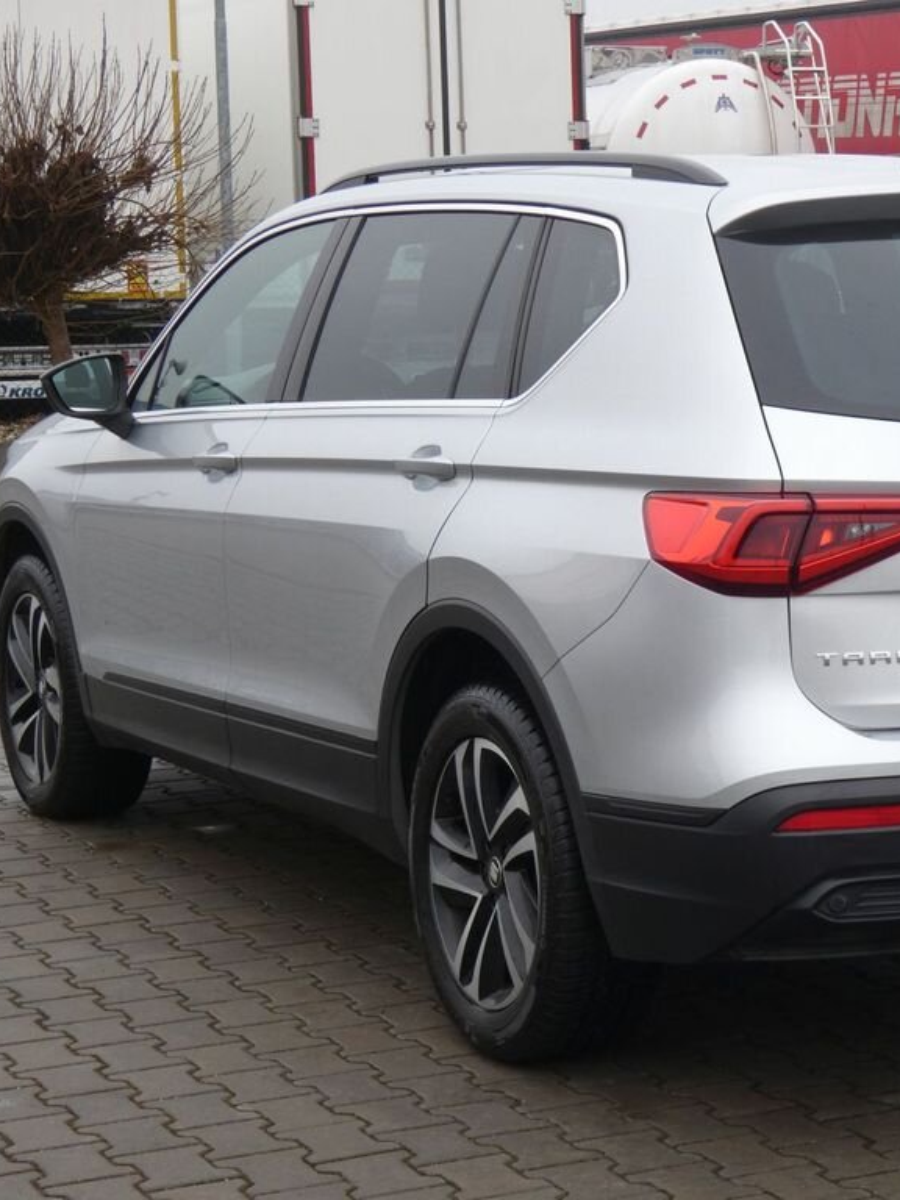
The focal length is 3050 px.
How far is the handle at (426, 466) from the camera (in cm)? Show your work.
Edges: (395, 466), (457, 470)
Physical size ≈ 11.3 cm
Apparent size = √((457 − 395)² + (470 − 466)²) = 62 px
Distance = focal length × physical size ÷ apparent size = 3050 × 11.3 ÷ 62 = 555.9 cm
